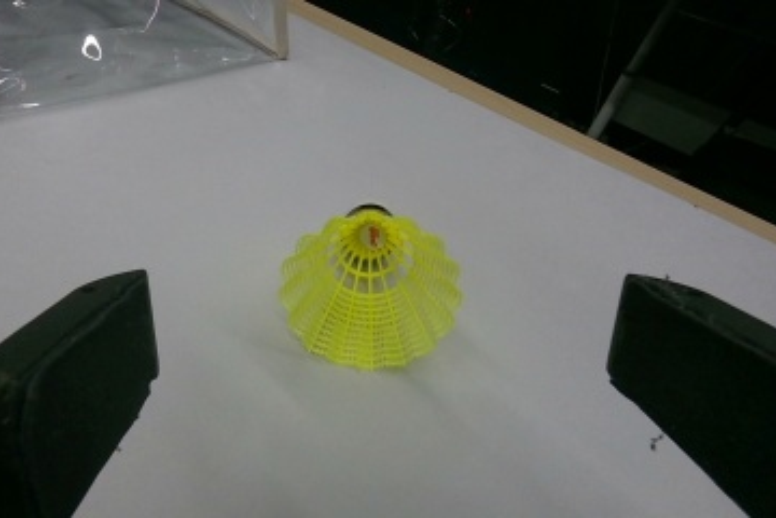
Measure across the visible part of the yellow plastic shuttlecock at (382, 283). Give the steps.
Real span: about 6.6 cm
Edge pixels: (298, 336), (443, 246)
Apparent span = sqrt((443 - 298)^2 + (336 - 246)^2) = 171 px
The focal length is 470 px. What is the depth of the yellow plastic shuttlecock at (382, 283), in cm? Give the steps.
Depth = focal length * real span / apparent span = 470 * 6.6 / 171 = 18.1 cm
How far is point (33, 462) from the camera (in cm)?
5.5
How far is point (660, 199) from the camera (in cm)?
31.4
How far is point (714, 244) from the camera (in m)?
0.287
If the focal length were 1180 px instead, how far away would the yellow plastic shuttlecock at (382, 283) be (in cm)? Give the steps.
Depth = focal length * real span / apparent span = 1180 * 6.6 / 171 = 45.5 cm
